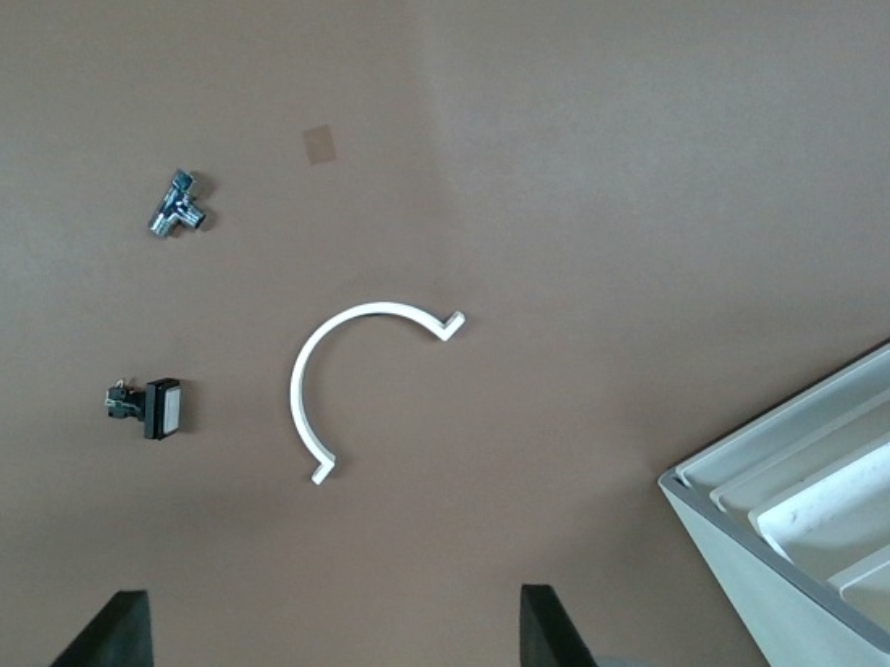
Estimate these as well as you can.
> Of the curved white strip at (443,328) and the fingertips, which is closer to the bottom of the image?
The fingertips are nearer the bottom of the image than the curved white strip at (443,328).
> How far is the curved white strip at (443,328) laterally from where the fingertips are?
My estimate is 6.6 centimetres right.
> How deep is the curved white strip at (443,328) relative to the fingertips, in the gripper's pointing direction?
38.8 centimetres along the approach axis.
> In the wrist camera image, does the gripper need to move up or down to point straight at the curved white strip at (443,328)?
The gripper should go up.
